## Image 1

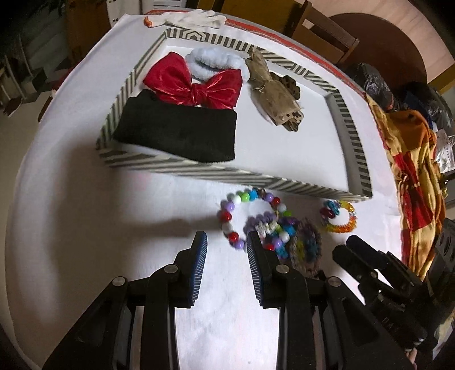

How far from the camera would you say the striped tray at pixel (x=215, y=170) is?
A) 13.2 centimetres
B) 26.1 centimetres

A

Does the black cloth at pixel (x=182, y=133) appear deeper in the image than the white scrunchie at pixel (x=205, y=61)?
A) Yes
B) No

B

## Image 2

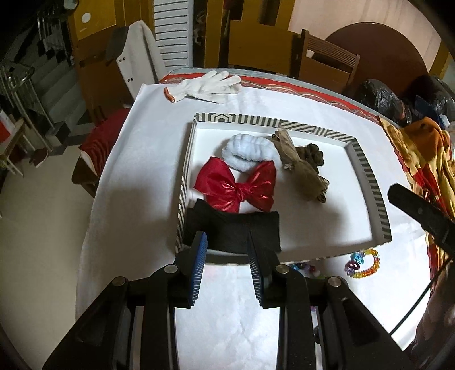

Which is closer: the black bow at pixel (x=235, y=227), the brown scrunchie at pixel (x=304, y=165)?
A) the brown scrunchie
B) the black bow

B

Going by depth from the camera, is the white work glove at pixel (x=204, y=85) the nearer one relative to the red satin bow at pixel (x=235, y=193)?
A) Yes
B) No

B

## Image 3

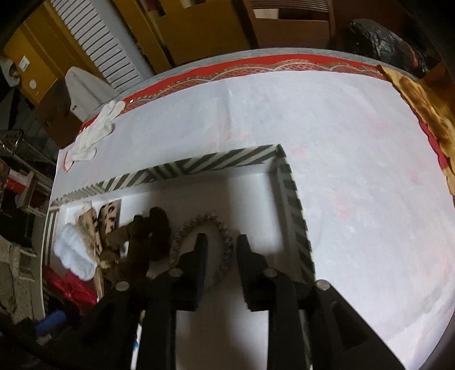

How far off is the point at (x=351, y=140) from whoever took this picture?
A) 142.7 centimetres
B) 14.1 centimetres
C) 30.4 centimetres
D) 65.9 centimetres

B

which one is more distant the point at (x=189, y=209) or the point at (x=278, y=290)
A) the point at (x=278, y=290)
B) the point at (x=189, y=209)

B

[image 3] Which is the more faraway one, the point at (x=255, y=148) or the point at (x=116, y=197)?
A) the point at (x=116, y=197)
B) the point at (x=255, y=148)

A

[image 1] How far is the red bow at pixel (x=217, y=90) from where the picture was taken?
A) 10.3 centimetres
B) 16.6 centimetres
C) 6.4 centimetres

B

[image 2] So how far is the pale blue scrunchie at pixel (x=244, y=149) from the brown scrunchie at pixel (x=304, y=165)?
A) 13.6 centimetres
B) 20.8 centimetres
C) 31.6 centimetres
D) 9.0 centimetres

D

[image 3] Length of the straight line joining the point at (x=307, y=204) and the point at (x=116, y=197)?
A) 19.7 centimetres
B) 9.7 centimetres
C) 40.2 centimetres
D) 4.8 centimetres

A

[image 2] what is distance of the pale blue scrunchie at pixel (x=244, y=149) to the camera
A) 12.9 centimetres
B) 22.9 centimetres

B

